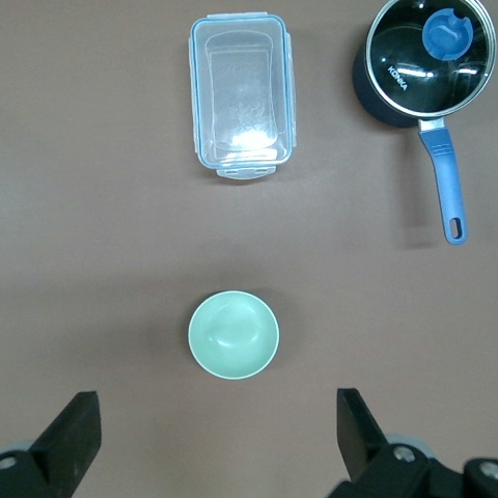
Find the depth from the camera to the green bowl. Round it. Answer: Approx. 25 inches
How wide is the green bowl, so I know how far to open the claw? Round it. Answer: Approx. 5 inches
